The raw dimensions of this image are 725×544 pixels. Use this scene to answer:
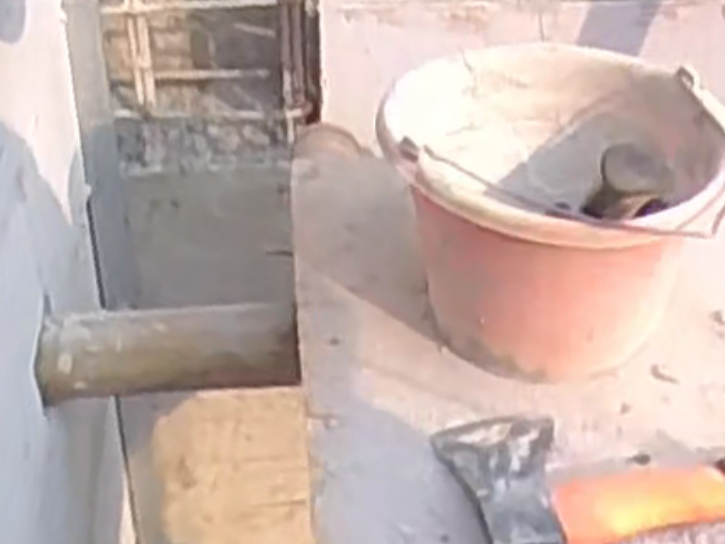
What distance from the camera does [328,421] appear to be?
82.3 cm

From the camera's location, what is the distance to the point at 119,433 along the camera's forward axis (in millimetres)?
1632

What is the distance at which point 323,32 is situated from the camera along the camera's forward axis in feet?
4.705

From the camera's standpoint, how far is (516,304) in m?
0.791

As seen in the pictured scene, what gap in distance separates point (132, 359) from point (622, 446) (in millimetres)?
438

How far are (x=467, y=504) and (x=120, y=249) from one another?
32.05 inches

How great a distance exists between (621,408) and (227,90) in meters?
0.878

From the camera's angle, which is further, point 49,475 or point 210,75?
point 210,75

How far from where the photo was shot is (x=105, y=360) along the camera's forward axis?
3.430ft

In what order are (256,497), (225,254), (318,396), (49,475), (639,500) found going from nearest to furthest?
(639,500)
(318,396)
(49,475)
(225,254)
(256,497)

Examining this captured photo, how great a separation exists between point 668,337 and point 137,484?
3.189ft

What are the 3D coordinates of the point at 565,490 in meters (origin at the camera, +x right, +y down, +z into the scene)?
(0.120, 0.129, 0.740)

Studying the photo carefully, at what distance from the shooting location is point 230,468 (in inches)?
67.25

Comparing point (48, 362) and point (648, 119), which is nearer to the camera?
point (648, 119)

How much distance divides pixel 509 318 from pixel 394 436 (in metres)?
0.107

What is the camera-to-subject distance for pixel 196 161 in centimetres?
152.6

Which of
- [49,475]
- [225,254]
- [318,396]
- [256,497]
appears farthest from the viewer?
[256,497]

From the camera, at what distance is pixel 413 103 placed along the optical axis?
0.924 meters

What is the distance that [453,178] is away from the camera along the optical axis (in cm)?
76.4

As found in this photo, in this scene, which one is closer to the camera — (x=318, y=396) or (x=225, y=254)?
(x=318, y=396)

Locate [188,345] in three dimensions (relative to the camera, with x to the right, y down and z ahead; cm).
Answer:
(-14.4, 6.1, 105.7)

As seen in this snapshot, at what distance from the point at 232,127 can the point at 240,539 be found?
0.602 m

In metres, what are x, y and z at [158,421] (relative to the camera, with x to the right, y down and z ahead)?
(-0.263, 0.193, 1.656)
